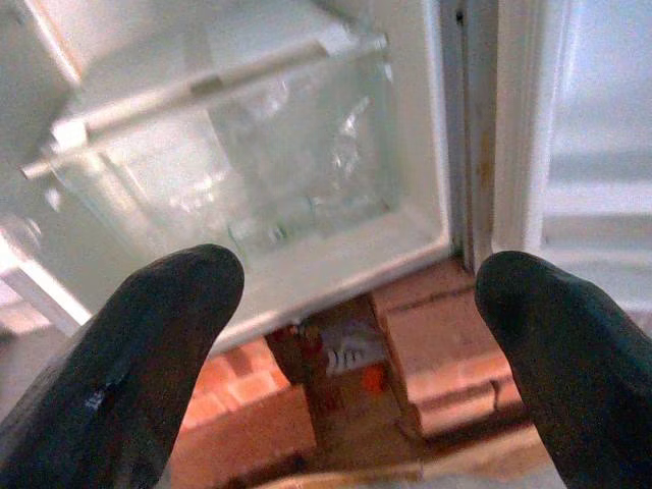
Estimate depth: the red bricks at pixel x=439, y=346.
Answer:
449 mm
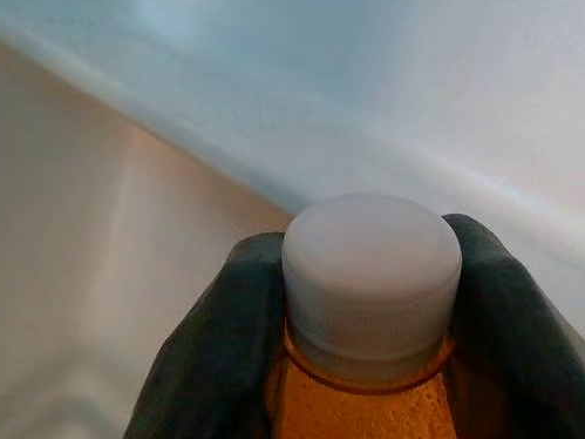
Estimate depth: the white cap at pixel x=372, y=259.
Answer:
71 mm
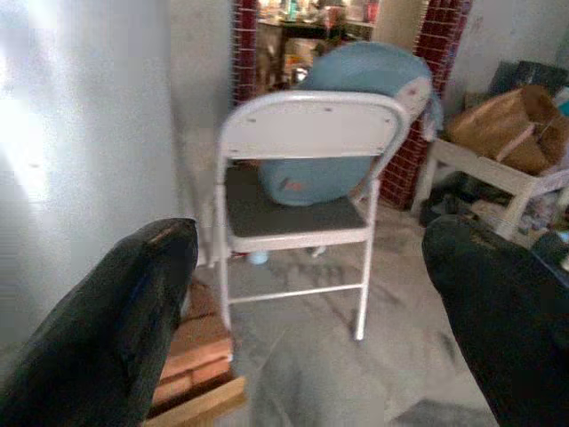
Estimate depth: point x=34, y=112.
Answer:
492 mm
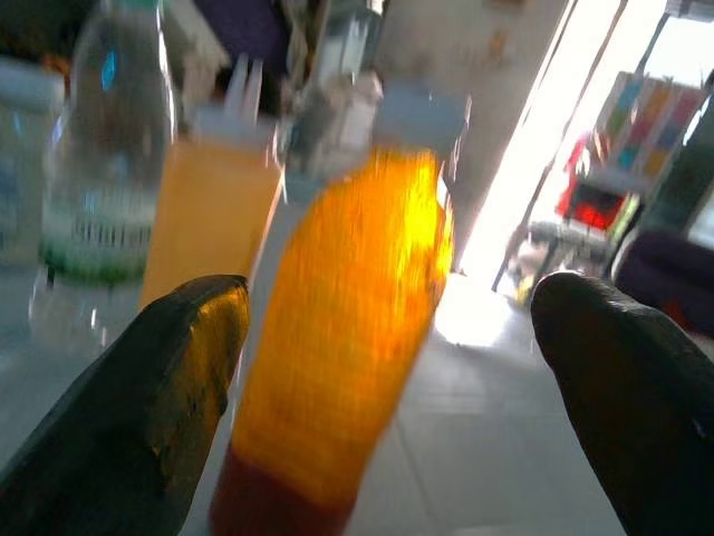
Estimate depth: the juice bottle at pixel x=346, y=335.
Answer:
124 mm
